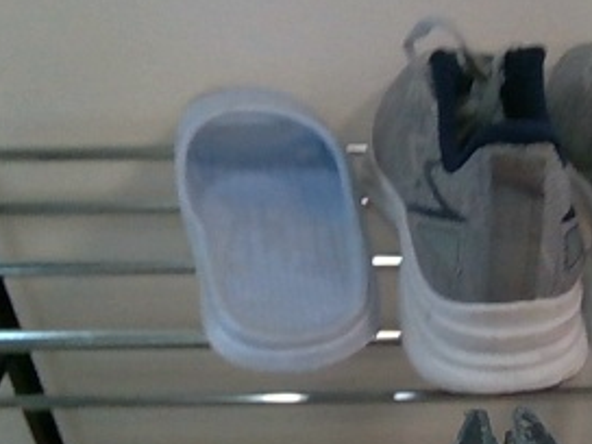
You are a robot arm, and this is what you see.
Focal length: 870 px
camera-to-point at (x=31, y=153) distance = 57 cm
camera-to-point at (x=364, y=203) distance = 47 cm
camera-to-point at (x=529, y=157) distance = 29 cm
camera-to-point at (x=529, y=366) distance = 33 cm
camera-to-point at (x=325, y=5) distance = 52 cm
camera-to-point at (x=462, y=64) distance = 39 cm
distance camera to the point at (x=16, y=38) = 55 cm
